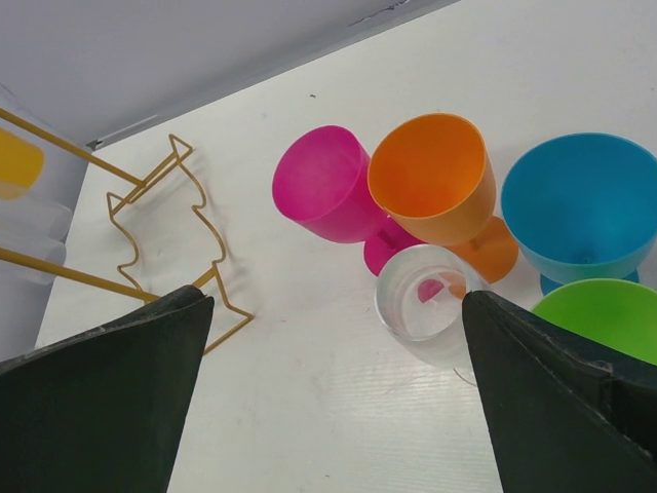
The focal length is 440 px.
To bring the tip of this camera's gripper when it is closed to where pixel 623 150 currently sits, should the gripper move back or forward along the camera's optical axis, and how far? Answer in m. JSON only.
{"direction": "forward", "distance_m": 0.091}

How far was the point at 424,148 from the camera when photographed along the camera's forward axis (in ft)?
1.101

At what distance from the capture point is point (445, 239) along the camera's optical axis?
318 millimetres

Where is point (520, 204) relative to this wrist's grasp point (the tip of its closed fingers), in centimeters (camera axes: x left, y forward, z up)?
(-12.2, 13.1, 4.4)

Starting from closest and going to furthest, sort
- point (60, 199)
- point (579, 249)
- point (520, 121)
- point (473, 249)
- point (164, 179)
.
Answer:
point (579, 249)
point (473, 249)
point (520, 121)
point (164, 179)
point (60, 199)

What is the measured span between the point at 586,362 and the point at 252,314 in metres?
0.478

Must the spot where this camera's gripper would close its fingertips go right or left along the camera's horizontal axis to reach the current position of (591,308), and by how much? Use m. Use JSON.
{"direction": "right", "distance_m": 0.139}

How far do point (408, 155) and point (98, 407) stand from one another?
29.2 cm

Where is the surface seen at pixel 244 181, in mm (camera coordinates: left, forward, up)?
(119, 638, 93)

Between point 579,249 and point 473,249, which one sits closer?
point 579,249

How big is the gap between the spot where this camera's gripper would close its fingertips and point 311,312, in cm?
35.5

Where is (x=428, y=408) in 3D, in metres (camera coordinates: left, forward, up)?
(-0.091, 0.398, -0.147)

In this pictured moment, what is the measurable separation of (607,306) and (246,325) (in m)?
0.402

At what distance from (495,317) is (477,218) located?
0.632ft

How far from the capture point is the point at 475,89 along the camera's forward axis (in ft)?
1.640

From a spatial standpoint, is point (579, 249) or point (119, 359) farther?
point (579, 249)

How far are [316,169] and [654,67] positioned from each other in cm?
33.8

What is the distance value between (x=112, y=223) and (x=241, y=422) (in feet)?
1.502

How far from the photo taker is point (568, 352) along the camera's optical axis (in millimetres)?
87

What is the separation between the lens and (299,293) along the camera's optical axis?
51.8 centimetres

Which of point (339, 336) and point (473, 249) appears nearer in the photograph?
point (473, 249)

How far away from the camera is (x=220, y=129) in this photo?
715 mm

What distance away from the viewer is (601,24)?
17.75 inches

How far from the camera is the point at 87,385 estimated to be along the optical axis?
3.16 inches

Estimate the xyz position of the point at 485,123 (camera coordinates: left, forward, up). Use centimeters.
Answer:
(-17.2, 47.7, 13.4)

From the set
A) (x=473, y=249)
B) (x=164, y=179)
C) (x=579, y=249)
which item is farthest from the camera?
(x=164, y=179)

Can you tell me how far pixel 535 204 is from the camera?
29.3 centimetres
